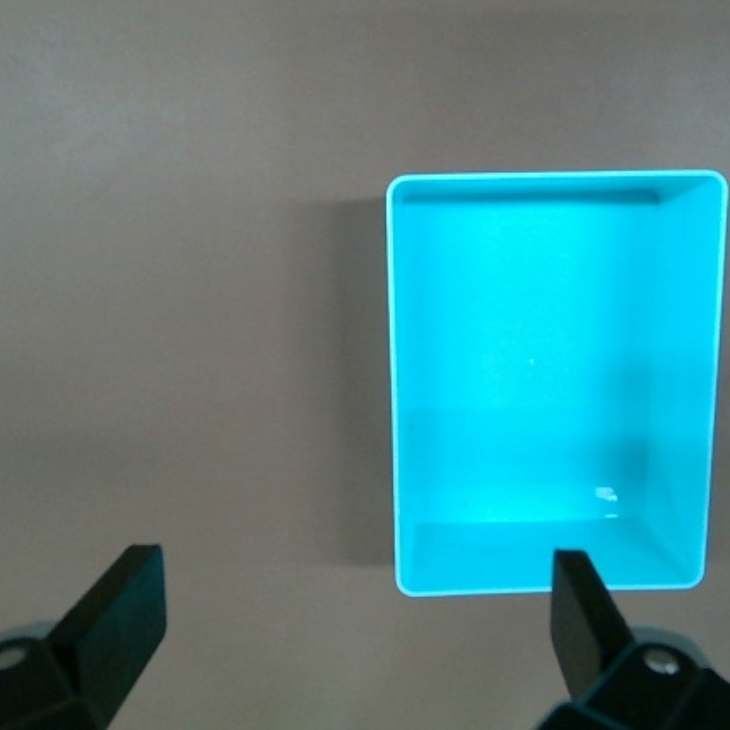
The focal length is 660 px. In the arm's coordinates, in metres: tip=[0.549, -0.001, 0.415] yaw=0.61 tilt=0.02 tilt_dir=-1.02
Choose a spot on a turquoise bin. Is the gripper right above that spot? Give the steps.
Turquoise bin: pixel (558, 294)
Where the gripper would land: (388, 345)
Gap right in the picture ≈ 0.141 m
Gap up in the picture ≈ 0.026 m
Picture right, in the arm's axes = (cos(yaw), sin(yaw)) = (cos(0.61), sin(0.61)) = (0.820, 0.573)
Picture up, in the arm's axes = (-sin(yaw), cos(yaw)) = (-0.573, 0.820)
Move = gap right × picture right + gap up × picture up = 0.141 × (0.820, 0.573) + 0.026 × (-0.573, 0.820) = (0.101, 0.102) m
Target = tip + move = (0.549, -0.001) + (0.101, 0.102) = (0.650, 0.101) m
Length of the move = √(0.101² + 0.102²) = 0.144 m
Lined up (within 0.02 m)? 0.144 ≥ 0.02, so no
